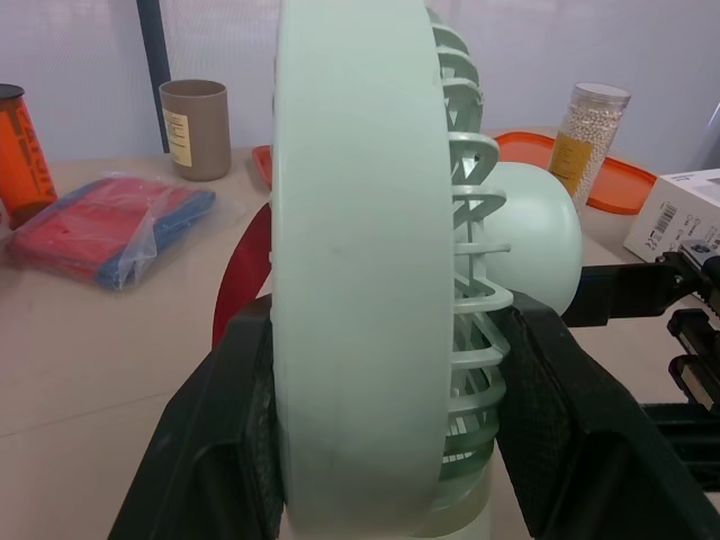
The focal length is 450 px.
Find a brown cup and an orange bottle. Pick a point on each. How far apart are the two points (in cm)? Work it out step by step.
Brown cup: pixel (210, 156), depth ≈ 54.9 cm
Orange bottle: pixel (26, 182), depth ≈ 41.6 cm
Difference across the image ≈ 14.3 cm
Depth difference = 54.9 - 41.6 = 13.3 cm
Distance = √(difference across the image² + depth difference²) = √(14.3² + 13.3²) = 19.5 cm
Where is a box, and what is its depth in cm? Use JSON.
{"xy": [681, 208], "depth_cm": 45.6}
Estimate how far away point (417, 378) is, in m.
0.061
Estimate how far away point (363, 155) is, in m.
0.062
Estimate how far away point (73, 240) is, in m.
0.369
